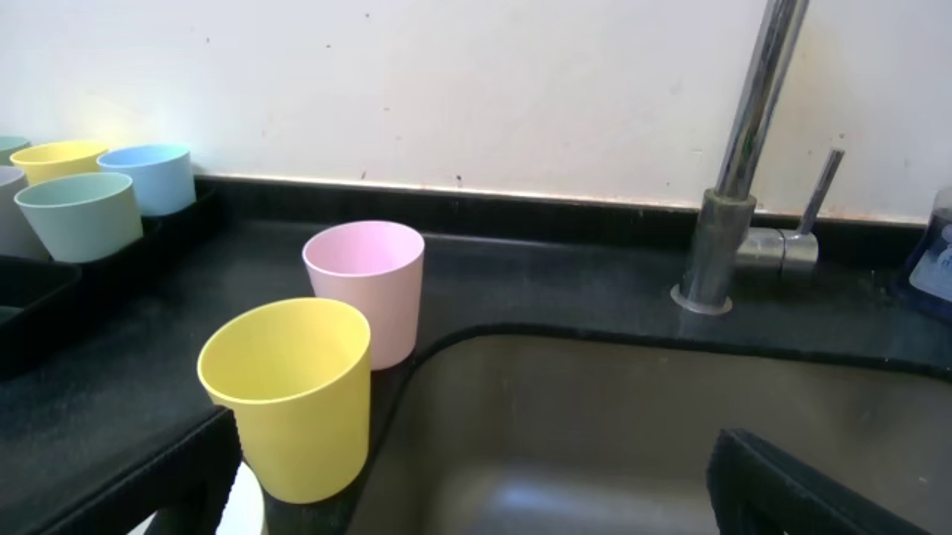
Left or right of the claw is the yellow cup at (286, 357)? Left
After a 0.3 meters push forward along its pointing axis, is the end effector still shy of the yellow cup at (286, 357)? No
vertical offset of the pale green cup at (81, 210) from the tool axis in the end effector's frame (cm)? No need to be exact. 6 centimeters down
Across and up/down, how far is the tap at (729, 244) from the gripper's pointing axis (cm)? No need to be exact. 19 centimeters right, 8 centimeters down
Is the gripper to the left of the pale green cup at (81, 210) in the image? No
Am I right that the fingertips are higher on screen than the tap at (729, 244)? No
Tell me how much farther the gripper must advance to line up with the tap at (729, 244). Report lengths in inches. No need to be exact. 11 inches
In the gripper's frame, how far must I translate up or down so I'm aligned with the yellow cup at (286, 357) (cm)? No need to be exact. 9 centimeters down
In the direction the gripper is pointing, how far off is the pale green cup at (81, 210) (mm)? 271 millimeters
